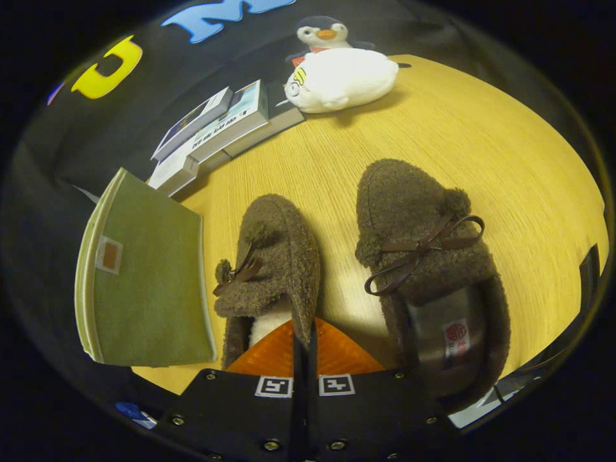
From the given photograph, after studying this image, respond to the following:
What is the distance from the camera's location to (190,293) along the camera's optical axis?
9.04 inches

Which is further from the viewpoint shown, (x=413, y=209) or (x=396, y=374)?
(x=413, y=209)

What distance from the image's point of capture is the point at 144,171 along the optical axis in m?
0.659

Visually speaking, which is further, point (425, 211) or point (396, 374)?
point (425, 211)

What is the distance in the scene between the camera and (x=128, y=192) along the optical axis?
7.50 inches

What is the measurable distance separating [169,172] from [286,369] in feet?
1.348

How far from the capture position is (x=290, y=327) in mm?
120

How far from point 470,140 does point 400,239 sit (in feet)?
0.700

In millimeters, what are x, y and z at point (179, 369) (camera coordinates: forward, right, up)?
(225, -216, -263)

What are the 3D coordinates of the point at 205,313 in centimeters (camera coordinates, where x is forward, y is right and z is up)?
(23.4, -13.5, -12.3)

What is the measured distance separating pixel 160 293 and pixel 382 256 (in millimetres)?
230

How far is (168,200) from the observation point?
0.260 meters

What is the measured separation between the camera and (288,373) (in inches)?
2.89

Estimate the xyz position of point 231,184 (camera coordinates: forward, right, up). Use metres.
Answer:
(0.327, -0.126, 0.089)

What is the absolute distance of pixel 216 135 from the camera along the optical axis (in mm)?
298

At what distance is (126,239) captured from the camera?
0.169 metres

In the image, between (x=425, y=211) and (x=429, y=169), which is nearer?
(x=425, y=211)

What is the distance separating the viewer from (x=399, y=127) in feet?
0.766

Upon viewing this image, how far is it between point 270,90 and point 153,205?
38.0cm

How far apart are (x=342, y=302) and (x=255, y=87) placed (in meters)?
0.511

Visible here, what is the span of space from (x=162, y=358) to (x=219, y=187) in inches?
12.23

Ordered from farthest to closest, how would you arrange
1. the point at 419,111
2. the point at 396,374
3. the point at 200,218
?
the point at 200,218, the point at 419,111, the point at 396,374

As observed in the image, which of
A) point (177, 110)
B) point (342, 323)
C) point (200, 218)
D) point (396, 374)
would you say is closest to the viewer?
point (396, 374)
